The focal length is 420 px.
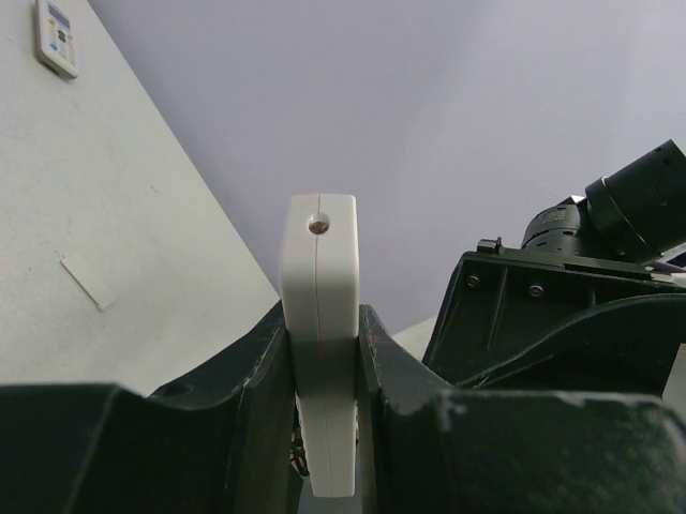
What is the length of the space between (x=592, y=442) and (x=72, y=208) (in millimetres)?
521

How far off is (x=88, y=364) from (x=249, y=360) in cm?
35.1

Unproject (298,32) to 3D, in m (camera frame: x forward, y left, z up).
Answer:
(0.744, 0.075, 0.408)

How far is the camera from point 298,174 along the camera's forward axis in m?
0.81

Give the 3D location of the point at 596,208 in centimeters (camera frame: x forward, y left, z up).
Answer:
(25.3, -15.5, 3.2)

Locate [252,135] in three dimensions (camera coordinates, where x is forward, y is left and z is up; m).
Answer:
(0.796, 0.167, 0.239)

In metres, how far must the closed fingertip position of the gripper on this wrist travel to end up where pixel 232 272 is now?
0.59

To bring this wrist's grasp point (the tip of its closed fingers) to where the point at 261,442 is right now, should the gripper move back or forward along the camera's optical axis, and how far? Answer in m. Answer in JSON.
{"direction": "back", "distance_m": 0.068}

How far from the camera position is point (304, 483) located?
0.59 m

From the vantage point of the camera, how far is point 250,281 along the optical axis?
760 mm

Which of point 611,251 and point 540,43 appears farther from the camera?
point 540,43

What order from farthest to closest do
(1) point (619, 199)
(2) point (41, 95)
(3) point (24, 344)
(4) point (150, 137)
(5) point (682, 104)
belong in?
(5) point (682, 104) → (4) point (150, 137) → (2) point (41, 95) → (3) point (24, 344) → (1) point (619, 199)

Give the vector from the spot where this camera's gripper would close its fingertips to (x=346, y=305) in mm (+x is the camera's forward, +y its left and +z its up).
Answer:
(-43, -6, 6)

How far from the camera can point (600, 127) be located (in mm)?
748

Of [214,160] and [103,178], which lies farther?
[214,160]

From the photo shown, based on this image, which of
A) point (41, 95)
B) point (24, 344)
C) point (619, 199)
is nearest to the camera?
point (619, 199)

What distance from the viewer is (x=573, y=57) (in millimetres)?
722

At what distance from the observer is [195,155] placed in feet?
2.67

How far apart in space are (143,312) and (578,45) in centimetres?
80.1

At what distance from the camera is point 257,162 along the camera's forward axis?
809 mm

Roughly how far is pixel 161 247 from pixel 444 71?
1.835 ft

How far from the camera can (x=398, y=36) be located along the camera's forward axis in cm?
73.2

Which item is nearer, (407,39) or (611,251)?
(611,251)

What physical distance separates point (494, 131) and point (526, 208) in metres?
0.16

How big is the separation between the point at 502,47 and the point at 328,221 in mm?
768

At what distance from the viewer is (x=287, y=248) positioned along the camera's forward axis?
103 mm

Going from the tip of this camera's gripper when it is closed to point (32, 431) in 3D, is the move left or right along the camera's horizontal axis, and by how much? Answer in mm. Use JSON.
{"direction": "left", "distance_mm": 19}
